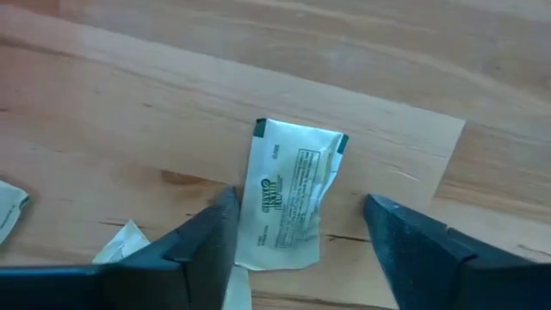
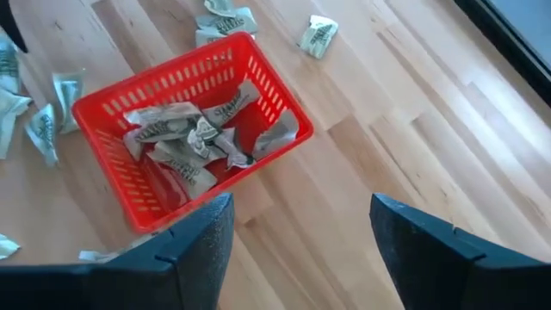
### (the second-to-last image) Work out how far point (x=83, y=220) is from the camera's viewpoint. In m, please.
0.105 m.

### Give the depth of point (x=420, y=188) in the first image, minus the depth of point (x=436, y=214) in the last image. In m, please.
-0.186 m.

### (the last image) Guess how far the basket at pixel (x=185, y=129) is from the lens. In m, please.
0.254 m.

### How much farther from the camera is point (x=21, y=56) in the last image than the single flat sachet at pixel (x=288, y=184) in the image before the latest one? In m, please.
0.163 m.

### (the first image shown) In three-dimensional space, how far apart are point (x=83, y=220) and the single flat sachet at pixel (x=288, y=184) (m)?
0.079 m.

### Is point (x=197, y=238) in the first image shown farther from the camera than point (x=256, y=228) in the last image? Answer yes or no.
No.

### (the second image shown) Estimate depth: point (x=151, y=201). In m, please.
0.232 m.

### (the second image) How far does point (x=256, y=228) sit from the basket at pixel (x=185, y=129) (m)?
0.111 m.

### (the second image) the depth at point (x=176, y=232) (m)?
0.073 m.

